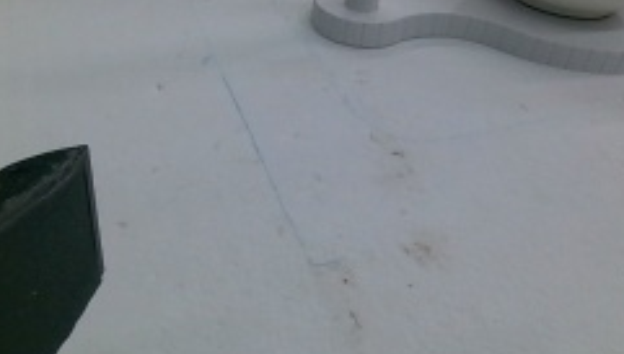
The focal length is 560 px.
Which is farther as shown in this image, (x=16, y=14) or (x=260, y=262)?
(x=16, y=14)

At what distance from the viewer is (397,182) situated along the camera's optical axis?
0.25 metres

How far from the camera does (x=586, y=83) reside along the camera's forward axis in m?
0.32

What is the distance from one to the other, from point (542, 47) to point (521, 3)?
4.7 cm

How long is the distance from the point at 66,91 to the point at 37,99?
0.01 m

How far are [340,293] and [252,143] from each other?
87mm

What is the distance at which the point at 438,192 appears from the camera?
244mm

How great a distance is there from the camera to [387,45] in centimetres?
32.8

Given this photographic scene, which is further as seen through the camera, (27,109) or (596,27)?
(596,27)

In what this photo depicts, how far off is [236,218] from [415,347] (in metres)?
0.08

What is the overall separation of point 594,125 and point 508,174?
0.232 ft

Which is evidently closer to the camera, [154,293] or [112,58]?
[154,293]

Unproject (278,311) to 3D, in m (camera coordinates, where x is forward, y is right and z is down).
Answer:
(0.195, -0.011, 0.046)

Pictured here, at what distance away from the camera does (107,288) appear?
0.20 meters

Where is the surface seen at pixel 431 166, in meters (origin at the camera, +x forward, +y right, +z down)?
(0.255, 0.054, -0.005)

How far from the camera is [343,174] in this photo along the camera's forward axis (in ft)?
0.81

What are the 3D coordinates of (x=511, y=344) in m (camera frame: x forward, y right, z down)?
(0.194, 0.067, 0.057)

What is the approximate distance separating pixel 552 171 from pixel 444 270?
3.36 inches

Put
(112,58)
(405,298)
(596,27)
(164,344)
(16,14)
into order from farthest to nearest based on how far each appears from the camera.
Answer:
1. (596,27)
2. (16,14)
3. (112,58)
4. (405,298)
5. (164,344)

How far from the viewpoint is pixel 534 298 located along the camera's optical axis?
208mm

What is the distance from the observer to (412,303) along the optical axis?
20.2cm

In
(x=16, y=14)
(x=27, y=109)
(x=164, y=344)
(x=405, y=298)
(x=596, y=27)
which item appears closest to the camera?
(x=164, y=344)

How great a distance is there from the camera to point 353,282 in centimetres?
20.6
